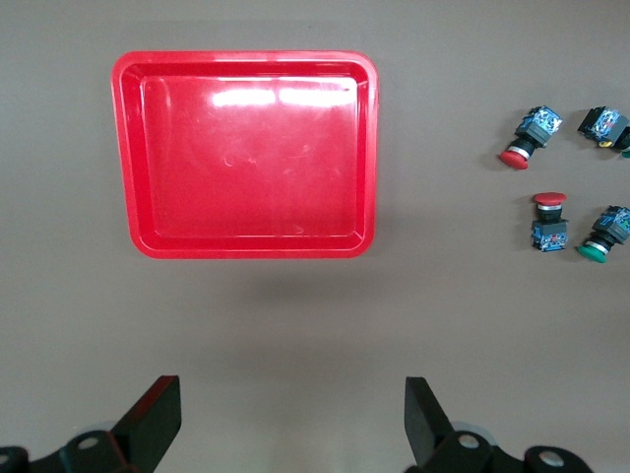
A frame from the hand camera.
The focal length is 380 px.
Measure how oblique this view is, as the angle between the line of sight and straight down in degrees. 14 degrees.
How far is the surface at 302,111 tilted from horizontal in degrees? 0 degrees.
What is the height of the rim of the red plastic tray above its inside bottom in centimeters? 2.7 centimetres.
